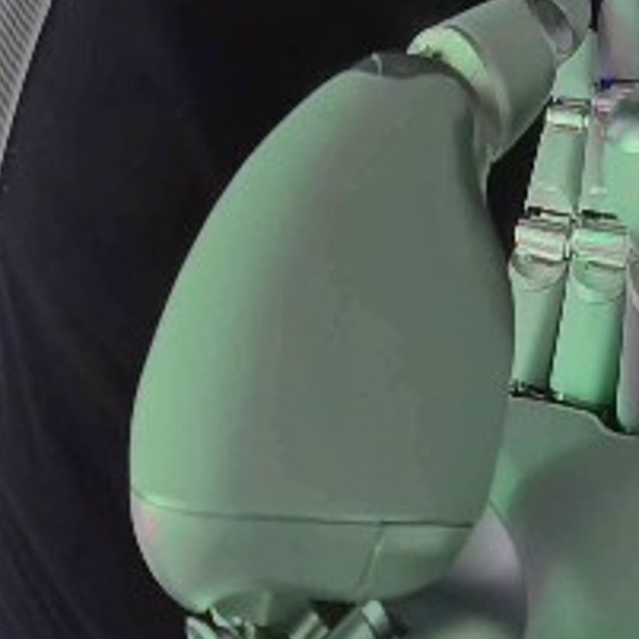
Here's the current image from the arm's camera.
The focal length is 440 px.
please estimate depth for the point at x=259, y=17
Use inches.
About 26.9 in from the camera.

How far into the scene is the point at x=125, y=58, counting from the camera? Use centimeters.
91.3 cm.

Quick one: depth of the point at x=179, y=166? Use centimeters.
80.5 cm, roughly.

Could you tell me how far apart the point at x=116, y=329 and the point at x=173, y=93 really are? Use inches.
It comes to 16.3 in.

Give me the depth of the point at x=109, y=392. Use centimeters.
Depth: 92.3 cm.

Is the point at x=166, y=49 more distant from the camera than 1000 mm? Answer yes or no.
No.

